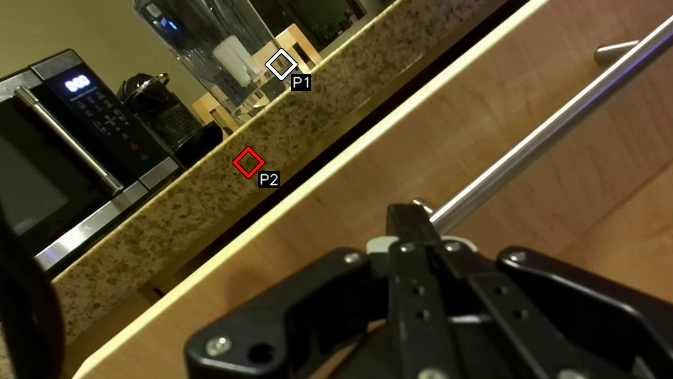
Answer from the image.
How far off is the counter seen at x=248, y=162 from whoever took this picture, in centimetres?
26.7 centimetres
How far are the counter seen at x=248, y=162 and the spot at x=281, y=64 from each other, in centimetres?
47.0 centimetres
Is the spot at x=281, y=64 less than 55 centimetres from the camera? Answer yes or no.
no
